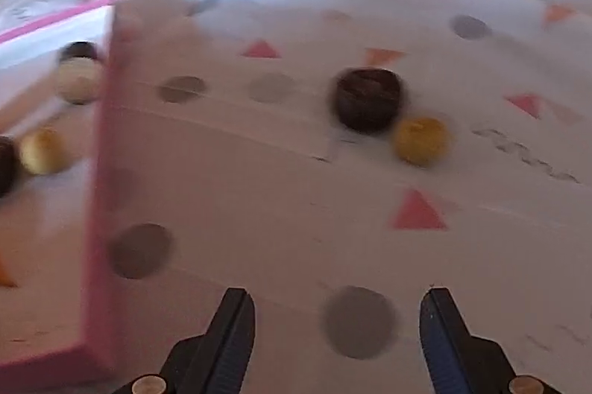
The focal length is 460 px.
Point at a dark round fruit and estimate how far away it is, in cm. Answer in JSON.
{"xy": [368, 96], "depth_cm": 24.1}
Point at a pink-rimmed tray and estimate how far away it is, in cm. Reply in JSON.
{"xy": [49, 334], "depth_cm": 15.7}
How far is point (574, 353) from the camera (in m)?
0.162
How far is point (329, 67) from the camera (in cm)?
29.2
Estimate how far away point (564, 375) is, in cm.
15.6
